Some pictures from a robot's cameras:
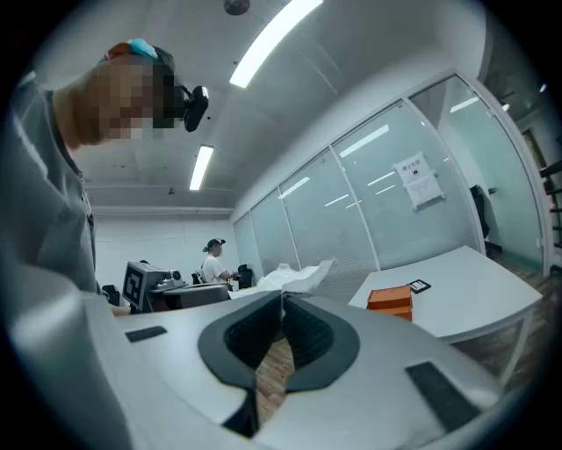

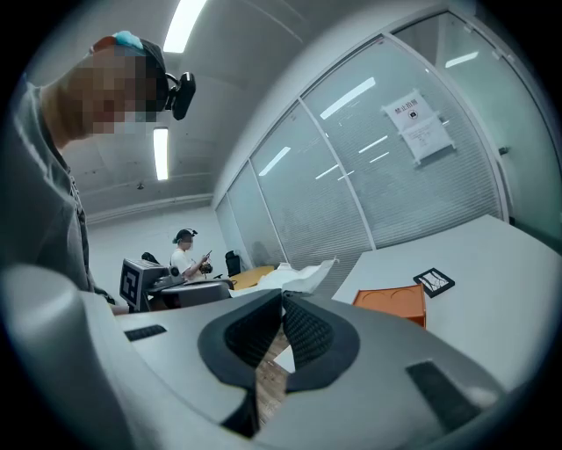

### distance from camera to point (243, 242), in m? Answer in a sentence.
The camera sees point (243, 242) at a depth of 2.63 m.

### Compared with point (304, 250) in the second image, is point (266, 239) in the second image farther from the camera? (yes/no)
yes

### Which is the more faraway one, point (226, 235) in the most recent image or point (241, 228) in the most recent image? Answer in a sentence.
Of point (226, 235) in the most recent image and point (241, 228) in the most recent image, the one farther from the camera is point (226, 235) in the most recent image.

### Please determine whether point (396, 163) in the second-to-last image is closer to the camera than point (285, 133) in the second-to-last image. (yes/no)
yes

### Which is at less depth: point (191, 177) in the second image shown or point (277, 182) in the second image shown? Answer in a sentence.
Between point (191, 177) in the second image shown and point (277, 182) in the second image shown, the lens is nearest to point (277, 182) in the second image shown.

